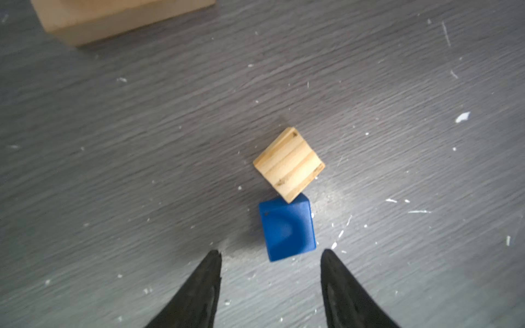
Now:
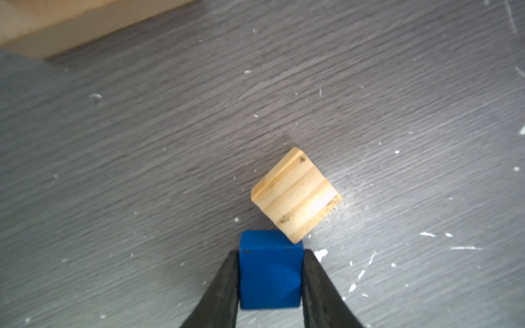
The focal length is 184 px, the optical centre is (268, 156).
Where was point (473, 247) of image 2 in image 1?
[425, 210]
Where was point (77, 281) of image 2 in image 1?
[97, 244]
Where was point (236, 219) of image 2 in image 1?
[239, 187]
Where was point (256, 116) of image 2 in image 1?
[257, 102]
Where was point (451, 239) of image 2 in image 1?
[409, 204]
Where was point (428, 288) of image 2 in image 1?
[392, 245]
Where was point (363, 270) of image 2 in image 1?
[342, 230]
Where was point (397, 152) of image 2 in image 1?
[367, 133]
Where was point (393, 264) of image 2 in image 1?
[365, 225]
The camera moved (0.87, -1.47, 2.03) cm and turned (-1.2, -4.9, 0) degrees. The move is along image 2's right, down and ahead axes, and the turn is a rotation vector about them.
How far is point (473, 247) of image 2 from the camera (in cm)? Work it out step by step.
Same point in image 1: (425, 210)
Lens distortion: small, but non-square pixels can throw off triangulation
Estimated depth ≈ 10.9 cm
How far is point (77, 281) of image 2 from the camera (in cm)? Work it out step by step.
Same point in image 1: (97, 244)
Lens distortion: small, but non-square pixels can throw off triangulation
Estimated depth ≈ 9.2 cm
